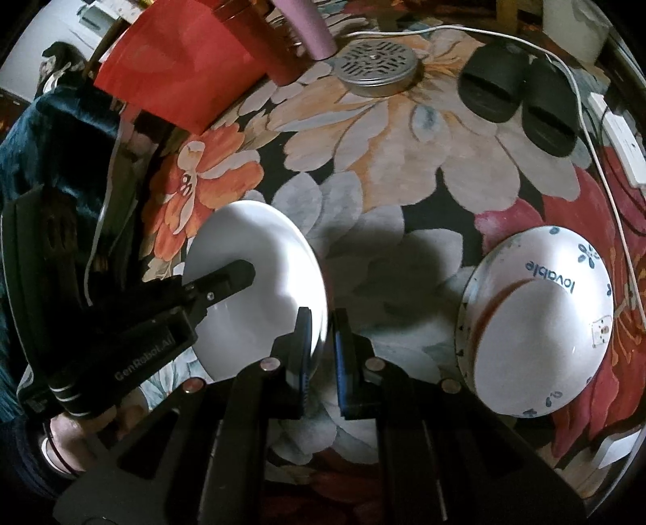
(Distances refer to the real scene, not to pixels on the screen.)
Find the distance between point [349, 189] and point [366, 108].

14.4 cm.

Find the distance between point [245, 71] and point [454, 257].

49.7 cm.

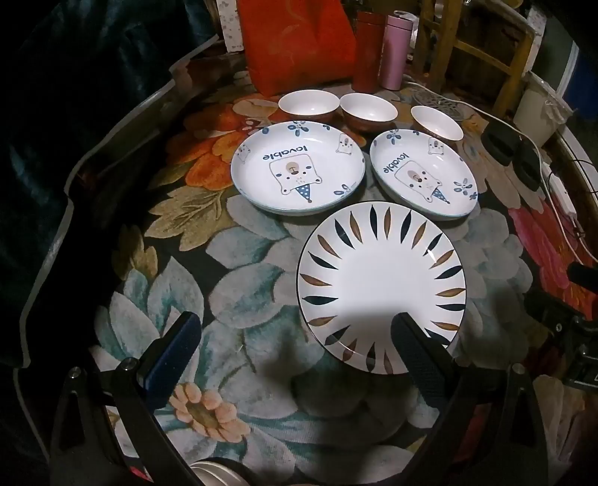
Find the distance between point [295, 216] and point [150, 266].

21.5 cm.

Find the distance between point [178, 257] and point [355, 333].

24.0 cm.

